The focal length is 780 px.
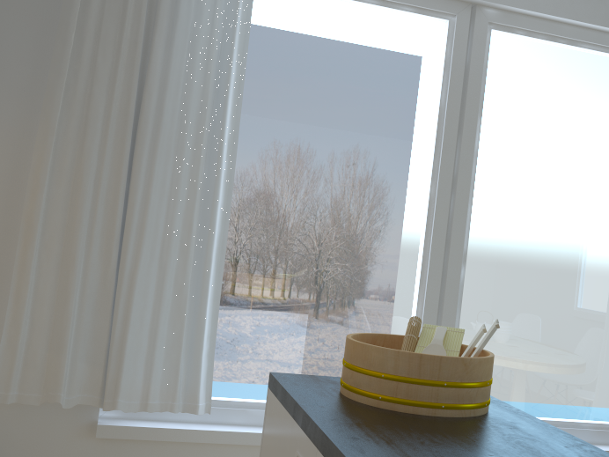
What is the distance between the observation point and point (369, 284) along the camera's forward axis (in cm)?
336

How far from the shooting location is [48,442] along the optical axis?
3.01 meters

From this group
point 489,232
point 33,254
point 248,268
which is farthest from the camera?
point 489,232

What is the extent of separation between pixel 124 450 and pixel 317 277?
1.01 meters

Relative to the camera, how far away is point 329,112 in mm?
3320

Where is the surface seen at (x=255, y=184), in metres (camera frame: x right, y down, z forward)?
(-0.20, -0.18, 3.26)

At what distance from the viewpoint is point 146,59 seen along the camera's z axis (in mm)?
3043

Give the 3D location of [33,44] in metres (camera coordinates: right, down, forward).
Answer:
(-1.02, -0.69, 2.99)

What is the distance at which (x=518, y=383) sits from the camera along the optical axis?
3.51m

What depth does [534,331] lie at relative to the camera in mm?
3525

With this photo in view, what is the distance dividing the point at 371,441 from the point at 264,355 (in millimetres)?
1814

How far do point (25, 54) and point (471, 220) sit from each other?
1955mm

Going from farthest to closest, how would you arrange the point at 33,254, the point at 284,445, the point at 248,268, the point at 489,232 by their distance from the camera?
the point at 489,232 → the point at 248,268 → the point at 33,254 → the point at 284,445

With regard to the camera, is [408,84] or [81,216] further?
[408,84]

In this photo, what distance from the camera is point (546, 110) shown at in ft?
11.6

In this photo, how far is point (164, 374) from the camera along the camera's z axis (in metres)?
2.98

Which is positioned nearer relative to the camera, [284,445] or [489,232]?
[284,445]

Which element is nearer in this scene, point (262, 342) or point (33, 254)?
point (33, 254)

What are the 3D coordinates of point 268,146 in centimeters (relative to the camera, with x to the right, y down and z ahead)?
(-15, -34, 327)

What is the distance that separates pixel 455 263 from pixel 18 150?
184 cm

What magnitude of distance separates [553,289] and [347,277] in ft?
3.26

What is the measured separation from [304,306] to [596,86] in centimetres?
172

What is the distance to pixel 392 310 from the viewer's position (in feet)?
11.1
